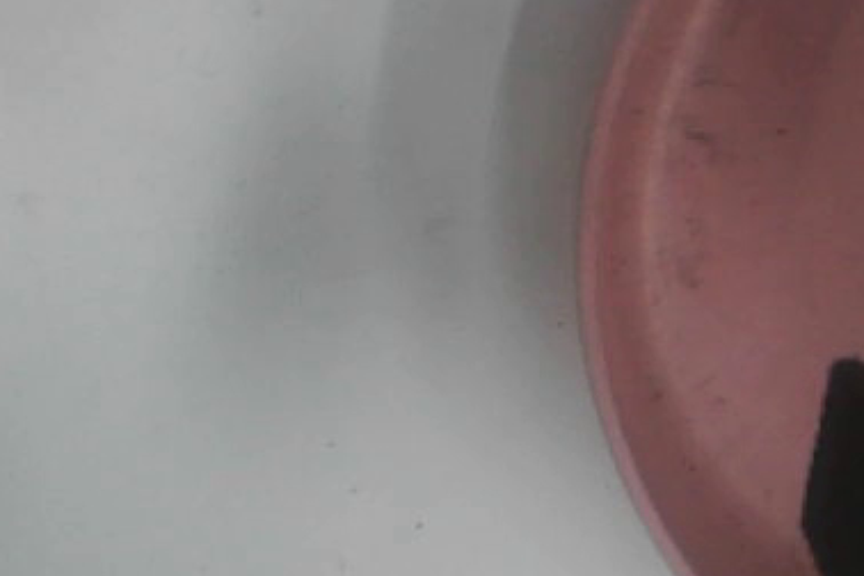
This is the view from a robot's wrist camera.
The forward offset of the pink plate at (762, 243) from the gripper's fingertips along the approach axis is 0.093 metres.
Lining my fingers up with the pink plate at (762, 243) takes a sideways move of 0.071 metres to the right.
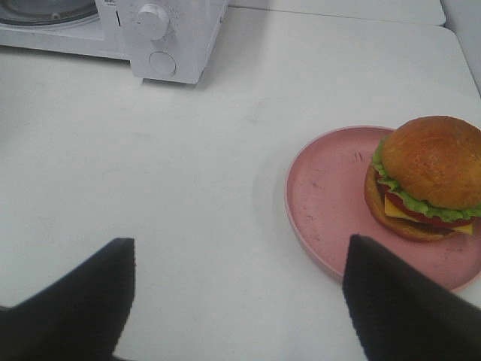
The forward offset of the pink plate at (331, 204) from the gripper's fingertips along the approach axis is 0.264 metres.
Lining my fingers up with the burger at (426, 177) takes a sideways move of 0.167 metres to the right.
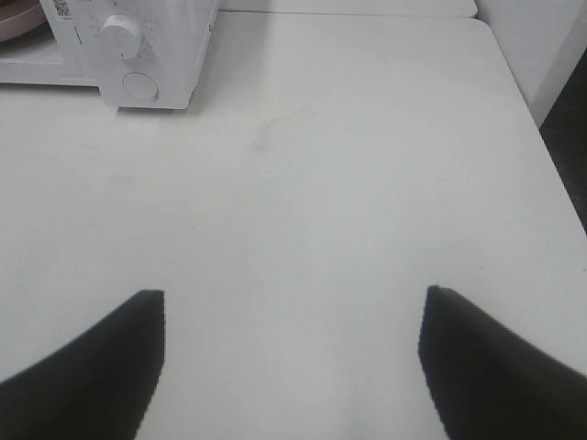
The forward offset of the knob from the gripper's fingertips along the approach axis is 0.345 metres.
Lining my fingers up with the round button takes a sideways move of 0.153 metres to the left.
